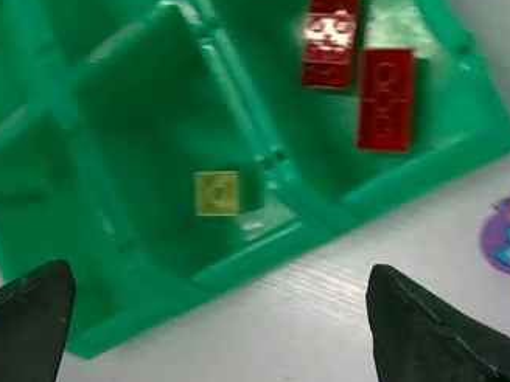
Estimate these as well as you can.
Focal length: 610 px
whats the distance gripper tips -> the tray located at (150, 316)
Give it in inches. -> 12.5 inches
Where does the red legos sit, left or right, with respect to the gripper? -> Right
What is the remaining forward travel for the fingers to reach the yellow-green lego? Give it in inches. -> 8.0 inches
